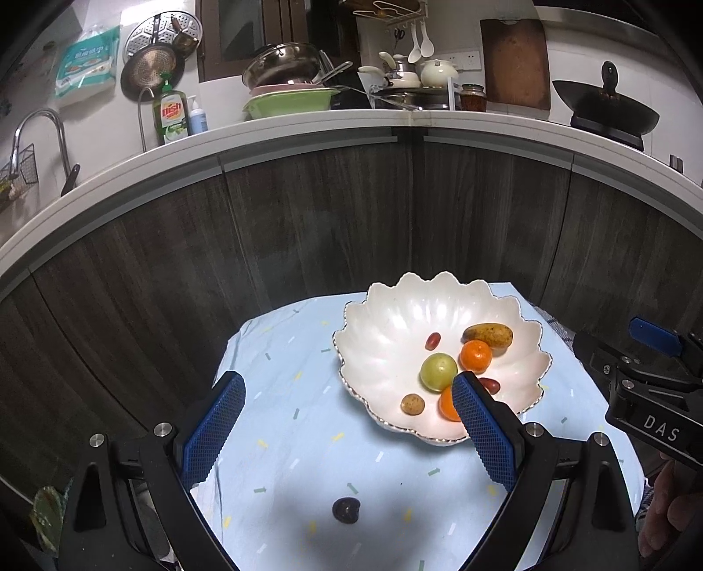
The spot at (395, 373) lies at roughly 36 cm from the camera.
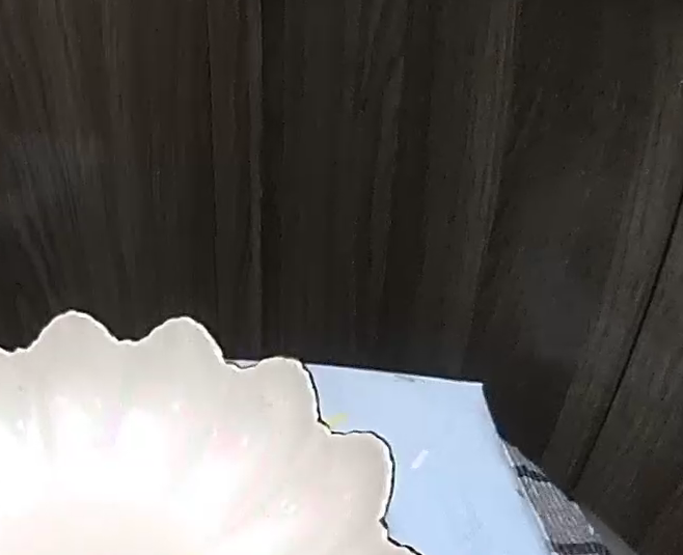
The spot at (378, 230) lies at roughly 50 cm from the camera.
